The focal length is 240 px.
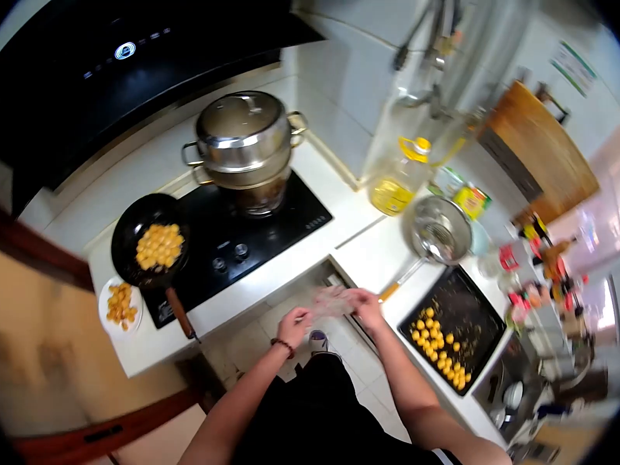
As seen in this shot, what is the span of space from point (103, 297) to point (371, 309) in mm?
994

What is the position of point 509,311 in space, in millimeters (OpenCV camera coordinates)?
(871, 348, 720)

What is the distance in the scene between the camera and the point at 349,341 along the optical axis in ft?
4.71

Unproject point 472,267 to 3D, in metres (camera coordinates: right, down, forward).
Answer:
(0.659, 0.146, 0.794)

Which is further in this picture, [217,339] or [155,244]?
[217,339]

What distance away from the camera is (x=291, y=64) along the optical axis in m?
0.75

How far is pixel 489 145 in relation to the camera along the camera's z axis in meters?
0.56

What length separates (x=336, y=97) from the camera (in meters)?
0.69

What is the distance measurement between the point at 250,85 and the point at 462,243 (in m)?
0.99

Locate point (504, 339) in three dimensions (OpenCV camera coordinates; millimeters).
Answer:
(811, 450, 663)

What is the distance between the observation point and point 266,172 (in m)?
0.64

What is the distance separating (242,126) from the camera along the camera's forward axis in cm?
55.3

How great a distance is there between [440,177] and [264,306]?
114.4 centimetres

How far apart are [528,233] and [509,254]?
18.4cm

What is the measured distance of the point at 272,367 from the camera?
1.452 feet

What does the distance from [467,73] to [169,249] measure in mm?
1116

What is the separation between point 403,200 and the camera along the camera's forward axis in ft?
2.62

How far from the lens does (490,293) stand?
2.551 ft

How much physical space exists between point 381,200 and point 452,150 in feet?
1.21
